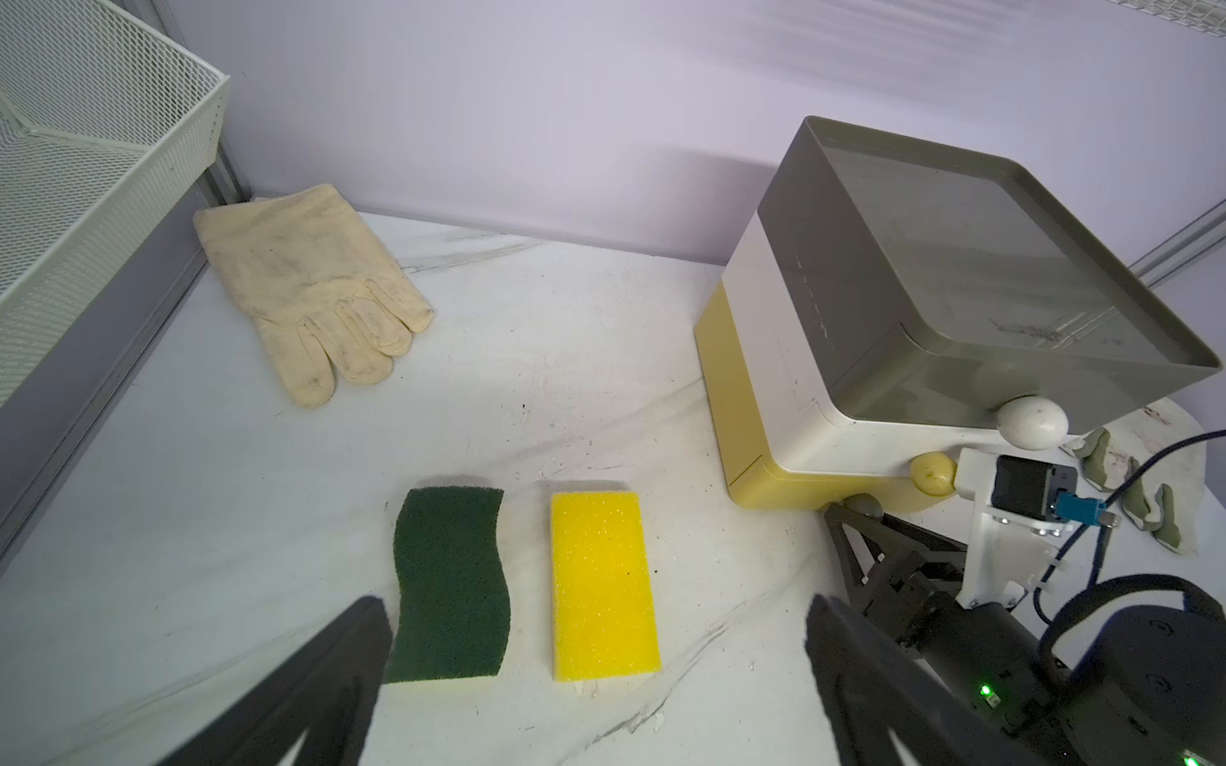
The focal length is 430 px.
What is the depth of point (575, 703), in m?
0.28
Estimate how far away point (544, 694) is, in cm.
27.6
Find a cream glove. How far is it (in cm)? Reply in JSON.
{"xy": [308, 269], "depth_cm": 40.9}
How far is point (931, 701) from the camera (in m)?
0.07
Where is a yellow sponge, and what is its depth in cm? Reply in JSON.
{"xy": [606, 642], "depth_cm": 28.1}
